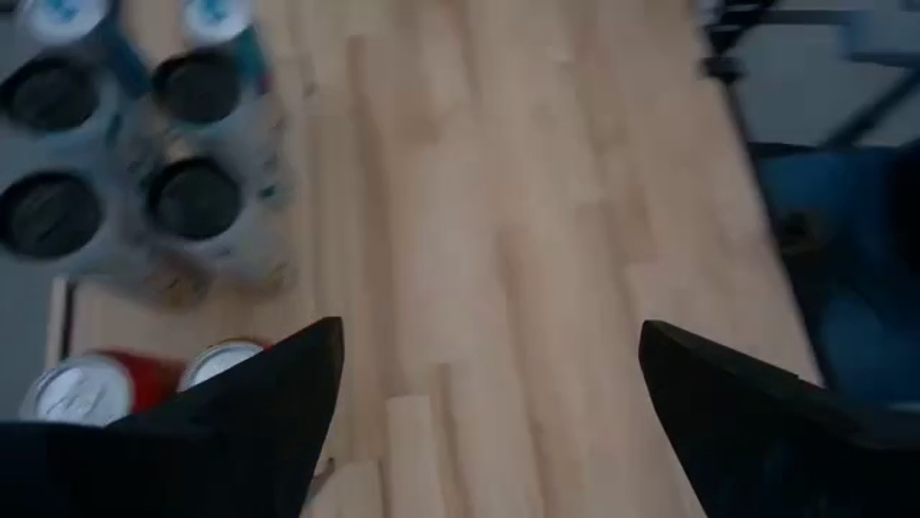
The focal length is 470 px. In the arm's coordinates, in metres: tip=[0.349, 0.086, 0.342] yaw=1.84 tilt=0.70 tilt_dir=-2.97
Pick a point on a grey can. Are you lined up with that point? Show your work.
Grey can: at (224, 117)
Going straight down, the gripper lands at: (445, 410)
Error right in the picture: about -0.147 m
Error up in the picture: about 0.164 m
Picture right, in the arm's axes = (cos(yaw), sin(yaw)) = (cos(1.84), sin(1.84)) = (-0.266, 0.964)
Picture up, in the arm's axes = (-sin(yaw), cos(yaw)) = (-0.964, -0.266)
Move = error right * picture right + error up * picture up = -0.147 * (-0.266, 0.964) + 0.164 * (-0.964, -0.266) = (-0.119, -0.185) m
New position = tip + move = (0.349, 0.086) + (-0.119, -0.185) = (0.230, -0.099) m
Length of the move = sqrt((-0.119)^2 + (-0.185)^2) = 0.220 m
Lined up (within 0.02 m)? 0.220 >= 0.02, so no
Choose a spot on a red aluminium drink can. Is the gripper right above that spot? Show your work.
Red aluminium drink can: at (224, 354)
Going straight down, the gripper lands at: (445, 410)
Error right in the picture: about -0.139 m
Error up in the picture: about 0.024 m
Picture right, in the arm's axes = (cos(yaw), sin(yaw)) = (cos(1.84), sin(1.84)) = (-0.266, 0.964)
Picture up, in the arm's axes = (-sin(yaw), cos(yaw)) = (-0.964, -0.266)
Move = error right * picture right + error up * picture up = -0.139 * (-0.266, 0.964) + 0.024 * (-0.964, -0.266) = (0.014, -0.140) m
New position = tip + move = (0.349, 0.086) + (0.014, -0.140) = (0.363, -0.054) m
Length of the move = sqrt(0.014^2 + (-0.140)^2) = 0.141 m
Lined up (within 0.02 m)? 0.141 >= 0.02, so no
